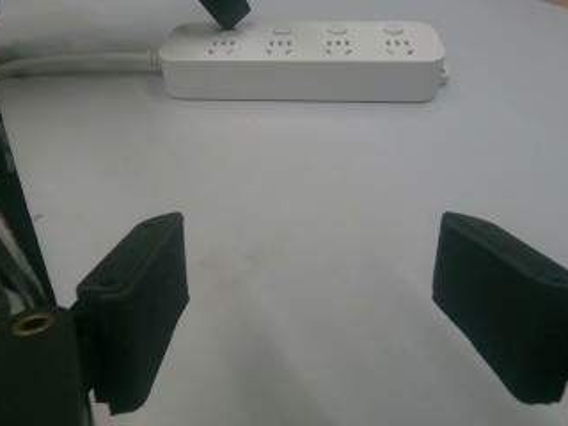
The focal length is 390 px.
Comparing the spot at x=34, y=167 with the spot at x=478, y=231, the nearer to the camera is the spot at x=478, y=231.
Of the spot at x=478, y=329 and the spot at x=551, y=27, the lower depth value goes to the spot at x=478, y=329.
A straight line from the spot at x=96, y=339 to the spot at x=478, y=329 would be 0.081 metres long.
